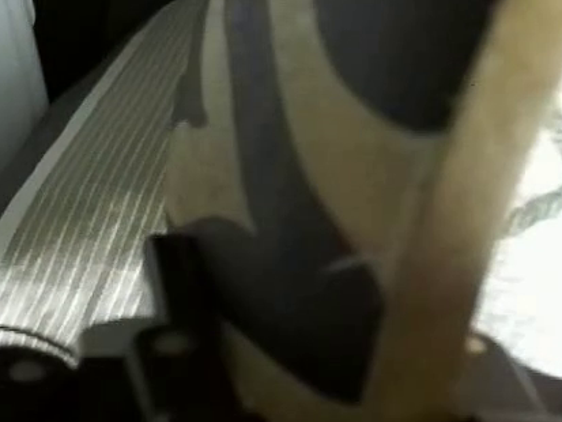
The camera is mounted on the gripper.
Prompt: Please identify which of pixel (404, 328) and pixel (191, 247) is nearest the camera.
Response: Pixel (404, 328)

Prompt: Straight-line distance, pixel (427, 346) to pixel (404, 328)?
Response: About 0.1 inches

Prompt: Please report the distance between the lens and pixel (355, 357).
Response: About 4.4 inches

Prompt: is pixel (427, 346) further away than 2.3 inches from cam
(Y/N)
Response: Y

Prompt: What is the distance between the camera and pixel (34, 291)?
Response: About 16.9 inches

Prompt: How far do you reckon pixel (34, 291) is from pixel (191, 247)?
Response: About 11.6 inches

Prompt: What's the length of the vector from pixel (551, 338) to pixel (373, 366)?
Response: About 4.1 inches

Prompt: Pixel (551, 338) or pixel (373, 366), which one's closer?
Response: Pixel (373, 366)

